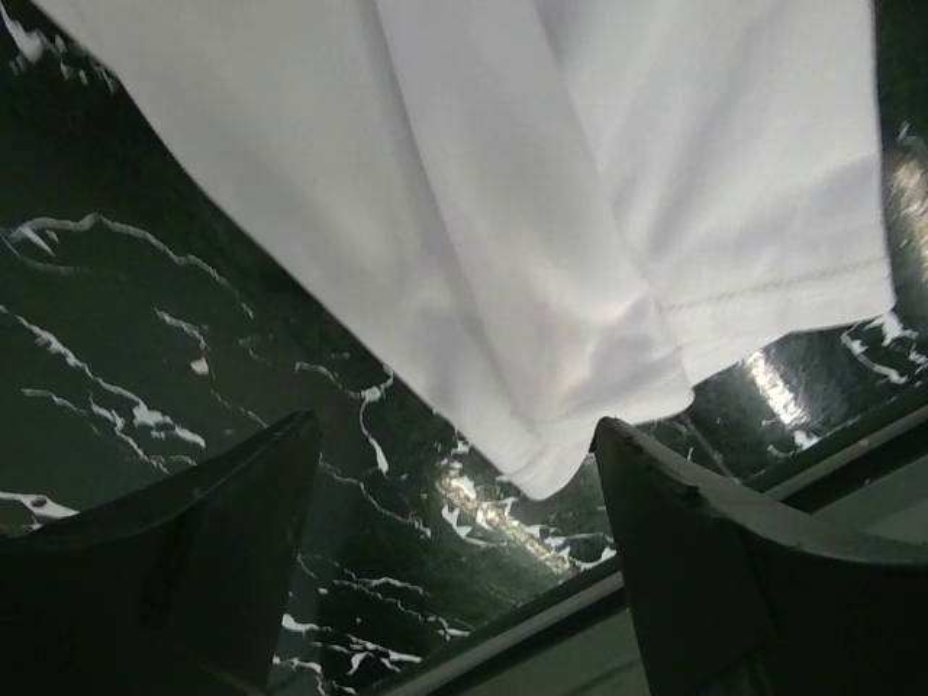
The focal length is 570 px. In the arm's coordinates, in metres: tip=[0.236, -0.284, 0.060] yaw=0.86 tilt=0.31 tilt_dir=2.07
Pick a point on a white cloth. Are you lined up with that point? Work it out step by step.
White cloth: pixel (561, 206)
Where the gripper would land: (447, 354)
Error right in the picture ≈ 0.030 m
Error up in the picture ≈ 0.050 m
Picture right, in the arm's axes = (cos(yaw), sin(yaw)) = (cos(0.86), sin(0.86)) = (0.652, 0.758)
Picture up, in the arm's axes = (-sin(yaw), cos(yaw)) = (-0.758, 0.652)
Move = error right * picture right + error up * picture up = 0.030 * (0.652, 0.758) + 0.050 * (-0.758, 0.652) = (-0.018, 0.055) m
New position = tip + move = (0.236, -0.284) + (-0.018, 0.055) = (0.218, -0.229) m
Distance to move = sqrt((-0.018)^2 + 0.055^2) = 0.058 m
Lined up (within 0.02 m)? 0.058 >= 0.02, so no
